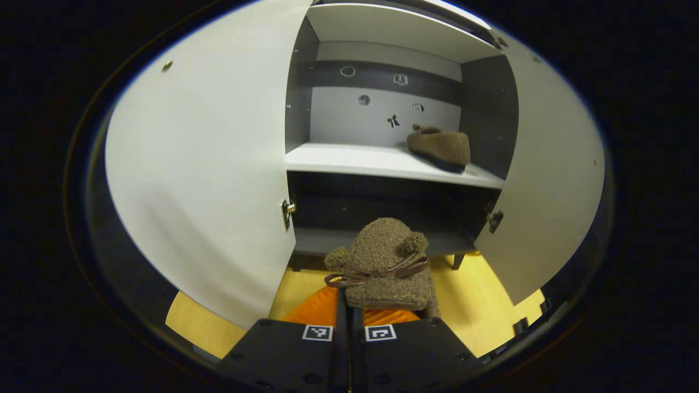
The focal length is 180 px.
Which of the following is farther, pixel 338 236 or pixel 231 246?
pixel 338 236

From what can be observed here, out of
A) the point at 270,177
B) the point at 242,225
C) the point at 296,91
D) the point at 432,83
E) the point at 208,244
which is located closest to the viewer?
the point at 208,244

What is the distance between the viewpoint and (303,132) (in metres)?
0.417

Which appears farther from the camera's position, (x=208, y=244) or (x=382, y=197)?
(x=382, y=197)

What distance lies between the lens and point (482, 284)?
357 millimetres

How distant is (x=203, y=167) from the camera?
99 millimetres

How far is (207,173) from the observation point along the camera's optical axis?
0.106 meters

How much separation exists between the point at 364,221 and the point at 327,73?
1.676 ft

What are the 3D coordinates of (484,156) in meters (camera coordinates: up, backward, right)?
(0.129, -0.354, 0.364)

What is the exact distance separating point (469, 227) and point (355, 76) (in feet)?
1.946

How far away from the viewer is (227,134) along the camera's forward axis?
119 millimetres

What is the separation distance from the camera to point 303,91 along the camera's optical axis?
0.348m

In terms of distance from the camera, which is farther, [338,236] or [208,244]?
[338,236]

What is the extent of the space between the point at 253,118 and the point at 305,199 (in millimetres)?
407

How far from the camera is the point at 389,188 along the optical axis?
56.9 centimetres

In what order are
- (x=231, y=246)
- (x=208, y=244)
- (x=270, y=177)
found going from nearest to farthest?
(x=208, y=244), (x=231, y=246), (x=270, y=177)

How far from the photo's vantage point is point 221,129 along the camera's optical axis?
109mm

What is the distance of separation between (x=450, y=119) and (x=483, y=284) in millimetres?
616

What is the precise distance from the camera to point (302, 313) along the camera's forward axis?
82 millimetres

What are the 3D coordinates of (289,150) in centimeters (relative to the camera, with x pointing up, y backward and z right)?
(11.2, -33.0, -12.1)

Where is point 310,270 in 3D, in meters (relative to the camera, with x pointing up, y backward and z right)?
(-0.225, -0.437, -0.106)

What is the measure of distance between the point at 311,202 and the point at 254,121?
39.2 centimetres

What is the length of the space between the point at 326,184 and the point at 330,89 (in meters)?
0.349
